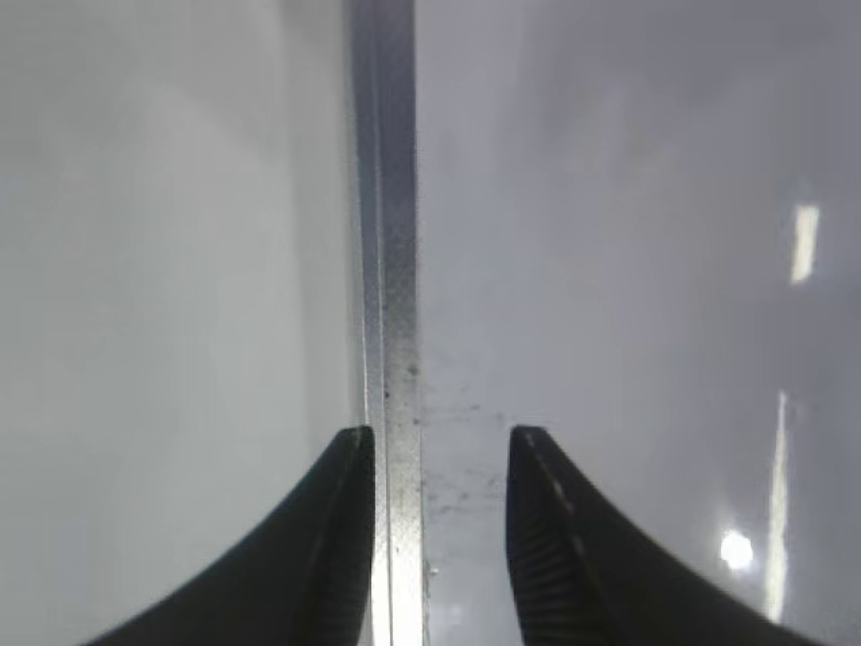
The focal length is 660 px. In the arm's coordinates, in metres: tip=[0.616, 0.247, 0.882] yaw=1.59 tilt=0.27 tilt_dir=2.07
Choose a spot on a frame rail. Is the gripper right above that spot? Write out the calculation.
Frame rail: pixel (386, 269)
Going straight down, the gripper lands at: (377, 357)
Offset right in the image ≈ 0.002 m
Offset up in the image ≈ 0.026 m
Image right, in the arm's axes = (cos(yaw), sin(yaw)) = (cos(1.59), sin(1.59)) = (-0.019, 1.000)
Image up, in the arm's axes = (-sin(yaw), cos(yaw)) = (-1.000, -0.019)
Move = offset right * image right + offset up * image up = 0.002 * (-0.019, 1.000) + 0.026 * (-1.000, -0.019) = (-0.026, 0.002) m
Goal = tip + move = (0.616, 0.247) + (-0.026, 0.002) = (0.590, 0.249) m
Distance to move = sqrt((-0.026)^2 + 0.002^2) = 0.026 m
Lined up (within 0.02 m)? 0.026 >= 0.02, so no
